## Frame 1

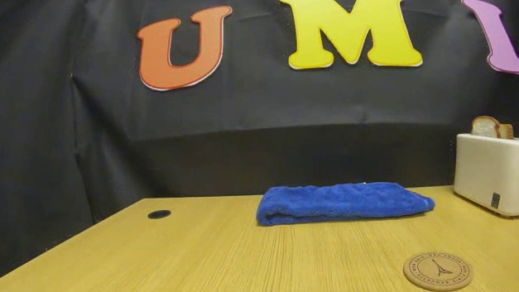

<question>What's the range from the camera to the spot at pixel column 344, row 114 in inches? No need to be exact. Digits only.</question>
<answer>23</answer>
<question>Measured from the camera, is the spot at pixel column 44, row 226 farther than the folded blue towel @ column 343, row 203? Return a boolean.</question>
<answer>true</answer>
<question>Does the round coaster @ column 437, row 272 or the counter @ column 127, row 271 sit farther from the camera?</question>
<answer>counter</answer>
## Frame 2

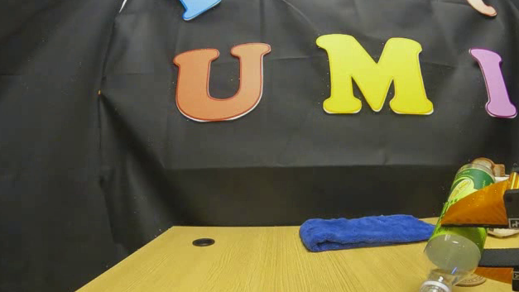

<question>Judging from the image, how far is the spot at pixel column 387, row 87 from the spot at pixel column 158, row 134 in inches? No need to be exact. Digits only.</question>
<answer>26</answer>
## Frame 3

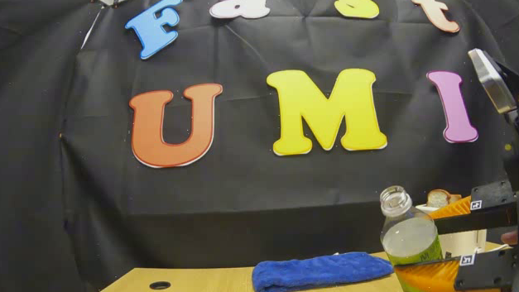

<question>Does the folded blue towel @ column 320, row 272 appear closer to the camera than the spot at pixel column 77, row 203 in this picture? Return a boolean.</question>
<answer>true</answer>
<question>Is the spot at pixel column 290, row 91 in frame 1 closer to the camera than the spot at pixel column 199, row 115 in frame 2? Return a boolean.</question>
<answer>true</answer>
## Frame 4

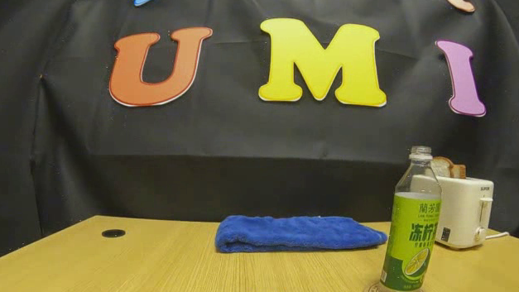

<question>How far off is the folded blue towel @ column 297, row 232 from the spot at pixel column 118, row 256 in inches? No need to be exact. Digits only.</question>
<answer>13</answer>
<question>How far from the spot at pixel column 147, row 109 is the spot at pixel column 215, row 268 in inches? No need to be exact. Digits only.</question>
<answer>19</answer>
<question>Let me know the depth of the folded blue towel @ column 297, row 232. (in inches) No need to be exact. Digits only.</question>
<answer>18</answer>
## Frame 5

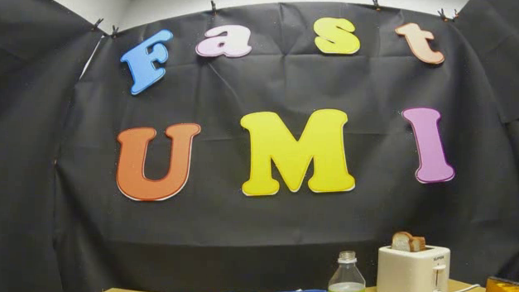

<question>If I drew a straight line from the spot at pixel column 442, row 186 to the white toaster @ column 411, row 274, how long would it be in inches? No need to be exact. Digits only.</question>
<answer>16</answer>
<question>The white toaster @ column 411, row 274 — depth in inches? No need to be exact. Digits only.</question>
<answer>16</answer>
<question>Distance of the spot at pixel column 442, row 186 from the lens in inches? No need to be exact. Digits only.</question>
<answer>27</answer>
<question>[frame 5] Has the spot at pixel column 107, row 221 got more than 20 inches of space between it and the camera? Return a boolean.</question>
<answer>true</answer>
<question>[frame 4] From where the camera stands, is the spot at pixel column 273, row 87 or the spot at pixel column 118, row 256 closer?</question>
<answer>spot at pixel column 118, row 256</answer>
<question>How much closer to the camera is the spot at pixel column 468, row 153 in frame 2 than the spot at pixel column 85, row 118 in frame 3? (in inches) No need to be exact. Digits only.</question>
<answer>5</answer>
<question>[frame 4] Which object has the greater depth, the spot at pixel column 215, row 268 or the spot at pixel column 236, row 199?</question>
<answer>spot at pixel column 236, row 199</answer>
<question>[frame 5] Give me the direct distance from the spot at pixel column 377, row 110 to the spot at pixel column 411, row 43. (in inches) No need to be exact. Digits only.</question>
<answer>17</answer>
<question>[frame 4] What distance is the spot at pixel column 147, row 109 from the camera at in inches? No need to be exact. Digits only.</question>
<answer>25</answer>
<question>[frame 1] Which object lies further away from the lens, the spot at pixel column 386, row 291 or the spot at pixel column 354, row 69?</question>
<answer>spot at pixel column 354, row 69</answer>
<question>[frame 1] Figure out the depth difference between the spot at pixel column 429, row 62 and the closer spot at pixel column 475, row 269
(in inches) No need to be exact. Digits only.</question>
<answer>13</answer>
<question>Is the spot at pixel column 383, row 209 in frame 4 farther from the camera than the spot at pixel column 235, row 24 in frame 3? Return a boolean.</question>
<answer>false</answer>
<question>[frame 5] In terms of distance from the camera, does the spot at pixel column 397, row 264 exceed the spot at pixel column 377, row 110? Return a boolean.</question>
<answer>false</answer>
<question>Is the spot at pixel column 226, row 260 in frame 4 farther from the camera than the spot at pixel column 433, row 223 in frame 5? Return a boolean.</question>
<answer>false</answer>
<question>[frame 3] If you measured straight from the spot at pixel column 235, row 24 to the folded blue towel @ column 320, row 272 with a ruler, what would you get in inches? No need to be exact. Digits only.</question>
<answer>36</answer>
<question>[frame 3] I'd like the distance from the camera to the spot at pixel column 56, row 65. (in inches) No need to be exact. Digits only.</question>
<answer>27</answer>
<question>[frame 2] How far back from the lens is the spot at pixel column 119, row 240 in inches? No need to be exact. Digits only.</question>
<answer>28</answer>
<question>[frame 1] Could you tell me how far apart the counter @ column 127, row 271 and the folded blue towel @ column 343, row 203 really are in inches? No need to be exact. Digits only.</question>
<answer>14</answer>
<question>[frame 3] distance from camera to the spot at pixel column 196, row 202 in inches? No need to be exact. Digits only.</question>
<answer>27</answer>
